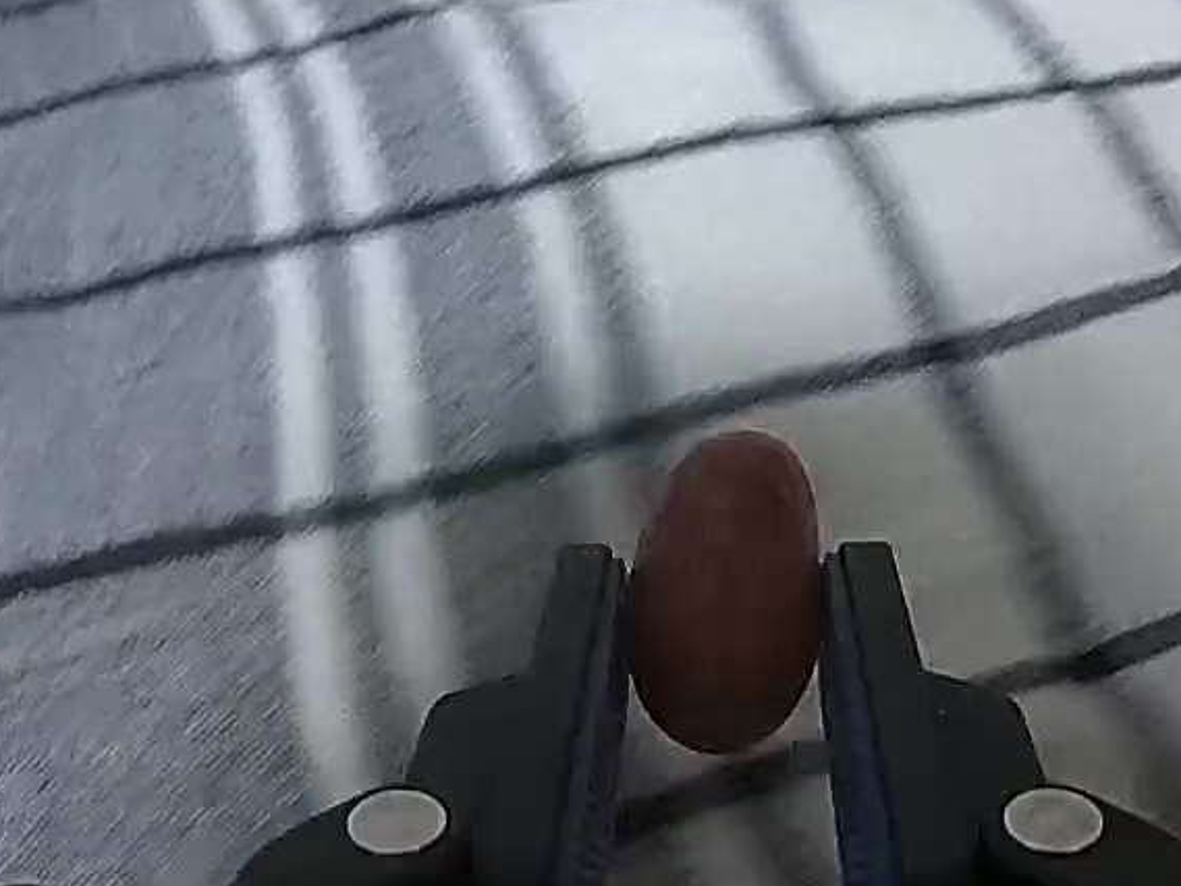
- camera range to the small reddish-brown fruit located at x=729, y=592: 11.3 centimetres.
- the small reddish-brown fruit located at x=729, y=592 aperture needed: 1.8 centimetres.
